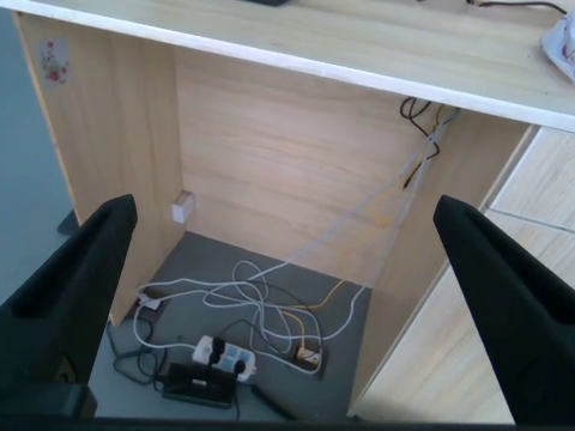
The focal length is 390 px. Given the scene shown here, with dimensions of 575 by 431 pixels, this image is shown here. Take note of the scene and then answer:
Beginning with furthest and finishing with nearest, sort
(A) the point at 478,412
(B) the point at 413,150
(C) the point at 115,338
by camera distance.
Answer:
(C) the point at 115,338 → (B) the point at 413,150 → (A) the point at 478,412

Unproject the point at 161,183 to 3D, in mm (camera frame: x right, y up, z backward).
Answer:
(-388, 97, -1208)

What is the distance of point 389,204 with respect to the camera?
1182 millimetres

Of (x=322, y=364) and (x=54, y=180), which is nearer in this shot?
(x=322, y=364)

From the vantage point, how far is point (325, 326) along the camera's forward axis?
1299mm

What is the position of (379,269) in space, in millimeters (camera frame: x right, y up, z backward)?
(309, -185, -1362)

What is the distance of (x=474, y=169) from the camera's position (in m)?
0.677

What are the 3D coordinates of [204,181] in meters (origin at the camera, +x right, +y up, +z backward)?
(-0.276, 0.113, -1.319)

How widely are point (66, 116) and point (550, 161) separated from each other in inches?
31.89

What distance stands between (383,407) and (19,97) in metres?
2.134

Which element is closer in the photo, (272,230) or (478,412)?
(478,412)

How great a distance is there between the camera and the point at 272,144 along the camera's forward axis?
3.810 feet

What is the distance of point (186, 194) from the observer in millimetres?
1358

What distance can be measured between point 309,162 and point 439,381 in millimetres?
643

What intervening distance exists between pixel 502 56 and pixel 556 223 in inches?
9.70

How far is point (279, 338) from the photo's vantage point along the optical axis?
1258 millimetres

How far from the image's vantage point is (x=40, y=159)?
1.661 m

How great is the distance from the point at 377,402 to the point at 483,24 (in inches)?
33.85

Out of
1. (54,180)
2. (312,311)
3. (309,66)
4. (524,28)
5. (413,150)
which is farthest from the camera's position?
(54,180)

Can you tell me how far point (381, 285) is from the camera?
1212 mm

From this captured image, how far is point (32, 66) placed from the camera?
0.658m

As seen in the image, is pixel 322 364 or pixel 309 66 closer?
pixel 309 66

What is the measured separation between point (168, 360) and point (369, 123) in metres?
0.883
